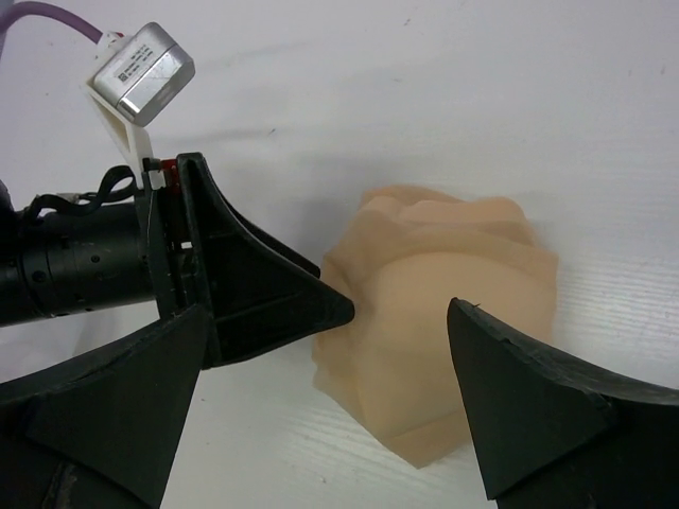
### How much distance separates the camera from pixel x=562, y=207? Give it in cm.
26.2 cm

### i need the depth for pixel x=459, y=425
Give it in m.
0.251 m

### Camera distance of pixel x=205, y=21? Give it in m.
0.439 m

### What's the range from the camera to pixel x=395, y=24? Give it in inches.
13.3 in

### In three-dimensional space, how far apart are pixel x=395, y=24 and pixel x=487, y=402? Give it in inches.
12.7 in

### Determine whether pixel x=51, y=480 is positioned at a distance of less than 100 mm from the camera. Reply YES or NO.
YES

